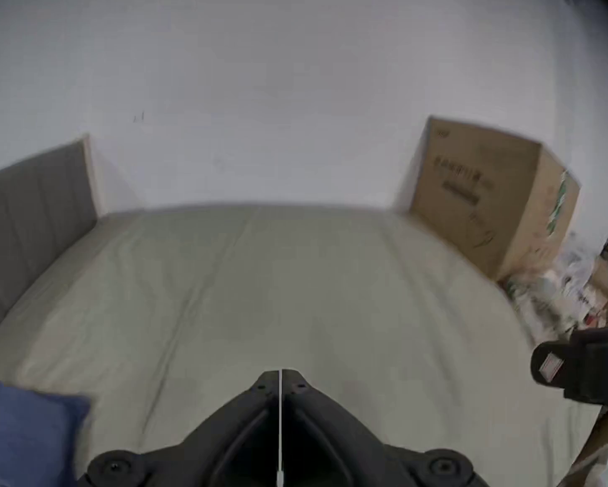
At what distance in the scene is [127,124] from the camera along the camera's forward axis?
713mm

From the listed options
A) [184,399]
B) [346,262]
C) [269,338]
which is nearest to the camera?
[184,399]

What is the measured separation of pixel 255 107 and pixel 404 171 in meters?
0.719

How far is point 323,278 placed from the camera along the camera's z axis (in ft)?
1.839

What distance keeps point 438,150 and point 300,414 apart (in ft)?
3.847

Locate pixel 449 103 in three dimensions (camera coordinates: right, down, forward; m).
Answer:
(0.723, -0.703, 0.917)

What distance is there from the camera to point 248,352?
0.349m

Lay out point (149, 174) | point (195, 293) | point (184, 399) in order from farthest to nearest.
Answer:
1. point (149, 174)
2. point (195, 293)
3. point (184, 399)

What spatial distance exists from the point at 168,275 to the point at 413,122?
1132mm

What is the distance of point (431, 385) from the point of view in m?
0.317

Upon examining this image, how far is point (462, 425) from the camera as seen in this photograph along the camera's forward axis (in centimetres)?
24.4

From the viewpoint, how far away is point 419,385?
0.317 m

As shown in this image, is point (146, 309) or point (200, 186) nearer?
point (146, 309)

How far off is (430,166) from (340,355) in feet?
3.283

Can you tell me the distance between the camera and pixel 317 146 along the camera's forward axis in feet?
3.075

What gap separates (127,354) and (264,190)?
80.8 centimetres

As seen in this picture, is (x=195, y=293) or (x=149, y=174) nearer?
(x=195, y=293)

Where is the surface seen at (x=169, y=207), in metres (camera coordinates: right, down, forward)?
(-0.575, -0.172, 0.919)

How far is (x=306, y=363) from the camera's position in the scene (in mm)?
343

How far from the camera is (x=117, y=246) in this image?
605 millimetres

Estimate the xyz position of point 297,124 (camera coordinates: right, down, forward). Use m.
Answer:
(-0.015, -0.475, 0.881)

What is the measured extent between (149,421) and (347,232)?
76.2 cm

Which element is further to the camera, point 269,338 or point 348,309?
point 348,309
